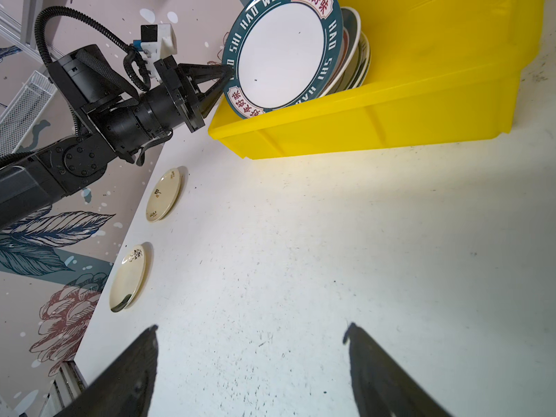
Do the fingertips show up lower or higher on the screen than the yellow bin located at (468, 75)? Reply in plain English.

The fingertips are lower in the photo.

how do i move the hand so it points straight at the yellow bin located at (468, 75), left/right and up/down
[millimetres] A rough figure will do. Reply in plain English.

The end effector points straight at the yellow bin after shifting 149 millimeters right and 91 millimeters up.

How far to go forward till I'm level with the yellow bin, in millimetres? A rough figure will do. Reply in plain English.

In the pointing direction, the distance still to close between the jaws and the yellow bin is 121 millimeters.

